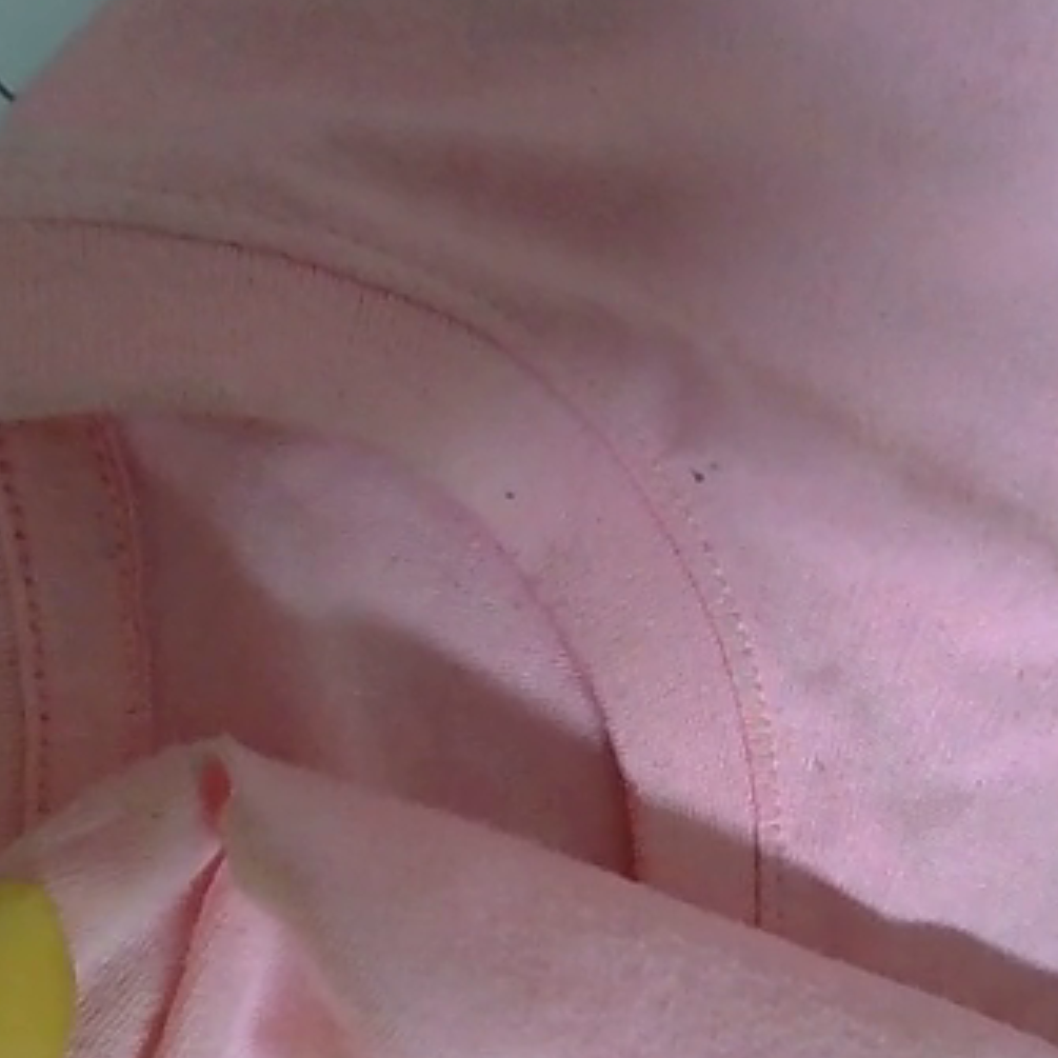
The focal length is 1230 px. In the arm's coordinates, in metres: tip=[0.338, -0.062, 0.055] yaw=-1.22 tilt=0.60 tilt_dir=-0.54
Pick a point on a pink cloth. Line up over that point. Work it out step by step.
Pink cloth: at (822, 345)
Going straight down, the gripper lands at: (491, 778)
Error right in the picture ~ 0.041 m
Error up in the picture ~ 0.046 m
Picture right, in the arm's axes = (cos(yaw), sin(yaw)) = (cos(-1.22), sin(-1.22)) = (0.344, -0.939)
Picture up, in the arm's axes = (-sin(yaw), cos(yaw)) = (0.939, 0.344)
Move = error right * picture right + error up * picture up = 0.041 * (0.344, -0.939) + 0.046 * (0.939, 0.344) = (0.057, -0.023) m
New position = tip + move = (0.338, -0.062) + (0.057, -0.023) = (0.395, -0.085) m
Length of the move = sqrt(0.057**2 + (-0.023)**2) = 0.061 m
Lined up to begin with (within 0.02 m)? 0.061 >= 0.02, so no
